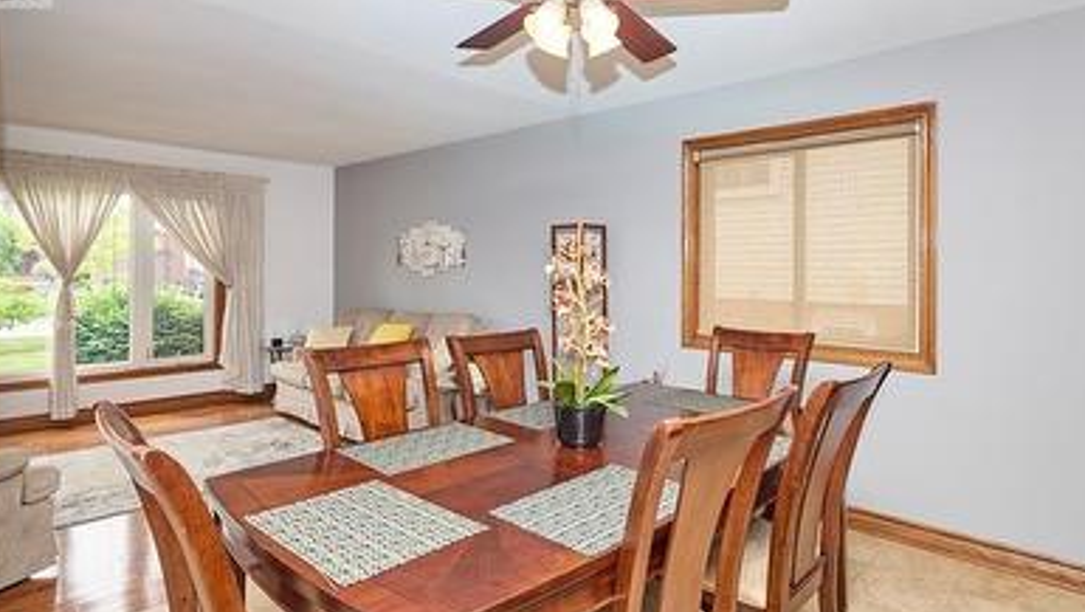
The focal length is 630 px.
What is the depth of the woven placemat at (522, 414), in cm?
238.3
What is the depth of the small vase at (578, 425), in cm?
200.4
